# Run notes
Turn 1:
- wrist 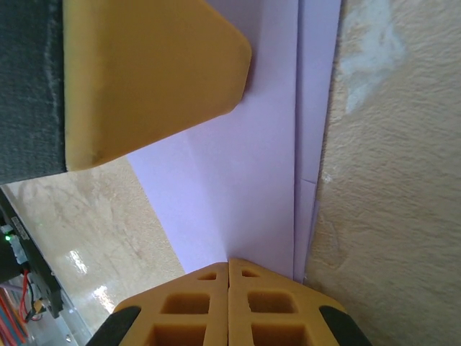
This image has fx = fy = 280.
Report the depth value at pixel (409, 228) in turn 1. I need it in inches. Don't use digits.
Two inches.

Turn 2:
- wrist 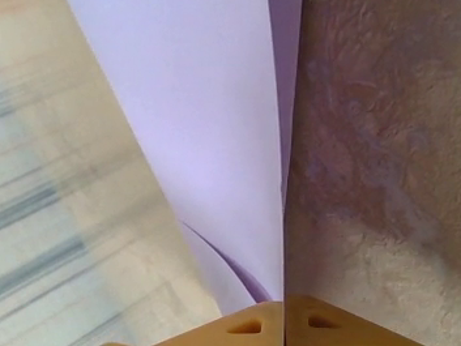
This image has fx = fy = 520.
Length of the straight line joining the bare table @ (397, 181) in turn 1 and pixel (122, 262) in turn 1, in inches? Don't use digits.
Six inches.

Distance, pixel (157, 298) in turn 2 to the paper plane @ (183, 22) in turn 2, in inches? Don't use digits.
Eleven inches.

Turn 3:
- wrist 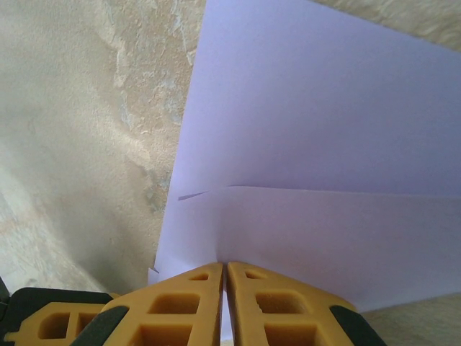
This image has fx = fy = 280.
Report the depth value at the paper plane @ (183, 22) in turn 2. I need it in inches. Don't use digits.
Five inches.

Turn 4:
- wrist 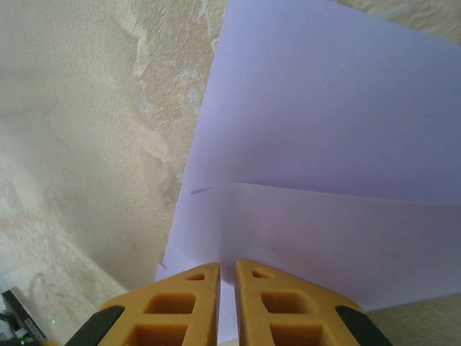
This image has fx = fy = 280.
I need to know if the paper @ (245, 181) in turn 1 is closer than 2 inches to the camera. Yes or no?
No.

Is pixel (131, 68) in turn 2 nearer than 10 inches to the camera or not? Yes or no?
Yes.

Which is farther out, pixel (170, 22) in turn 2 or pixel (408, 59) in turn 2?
Pixel (170, 22) in turn 2.

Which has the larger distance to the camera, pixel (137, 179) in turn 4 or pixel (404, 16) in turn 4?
Pixel (137, 179) in turn 4.

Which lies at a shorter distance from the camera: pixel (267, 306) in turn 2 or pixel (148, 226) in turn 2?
Pixel (267, 306) in turn 2.

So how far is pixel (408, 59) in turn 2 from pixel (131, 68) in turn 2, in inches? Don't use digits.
Four inches.

